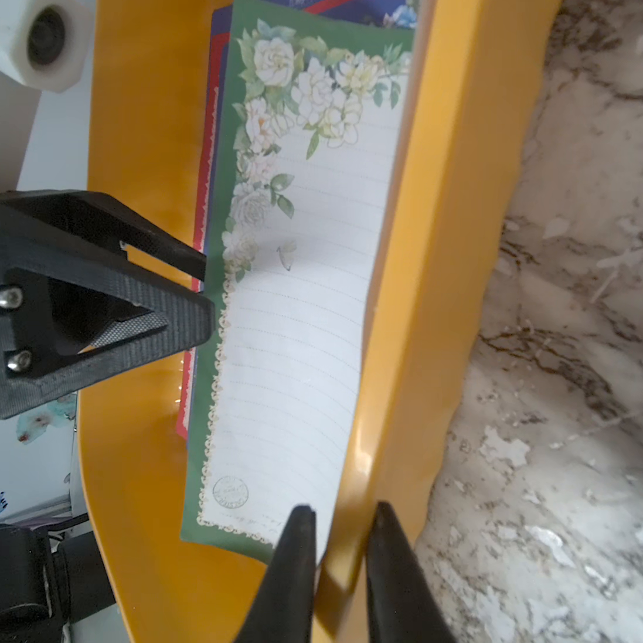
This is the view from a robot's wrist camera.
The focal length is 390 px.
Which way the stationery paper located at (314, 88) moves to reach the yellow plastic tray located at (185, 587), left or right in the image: left.
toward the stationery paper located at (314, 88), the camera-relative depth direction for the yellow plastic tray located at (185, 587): closer
